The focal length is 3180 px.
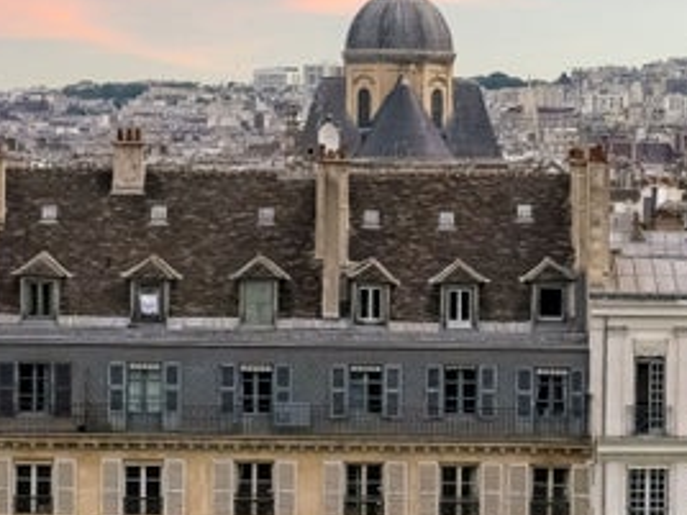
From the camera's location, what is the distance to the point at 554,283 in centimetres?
6583

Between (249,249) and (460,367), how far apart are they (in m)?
5.55

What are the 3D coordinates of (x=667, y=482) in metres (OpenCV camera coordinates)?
(6.58, 4.58, 64.64)

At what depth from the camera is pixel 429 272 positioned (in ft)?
218

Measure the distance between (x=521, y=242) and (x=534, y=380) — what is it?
149 inches

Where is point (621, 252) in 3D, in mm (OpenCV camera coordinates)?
(6183, -113, 70862)

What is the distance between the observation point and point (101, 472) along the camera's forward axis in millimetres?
64519

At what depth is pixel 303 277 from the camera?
66.8 metres

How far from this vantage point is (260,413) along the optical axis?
64.8 meters

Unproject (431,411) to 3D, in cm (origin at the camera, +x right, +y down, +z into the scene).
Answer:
(180, 313, 6476)

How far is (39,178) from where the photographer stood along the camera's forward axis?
2721 inches

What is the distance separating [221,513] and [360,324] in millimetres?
4868

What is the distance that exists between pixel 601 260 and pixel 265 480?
826 cm

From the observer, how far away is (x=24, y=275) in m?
65.3

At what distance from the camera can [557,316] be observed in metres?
65.9

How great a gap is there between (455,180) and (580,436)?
732 centimetres

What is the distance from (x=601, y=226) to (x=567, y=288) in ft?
4.82

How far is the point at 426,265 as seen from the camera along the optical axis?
66725mm
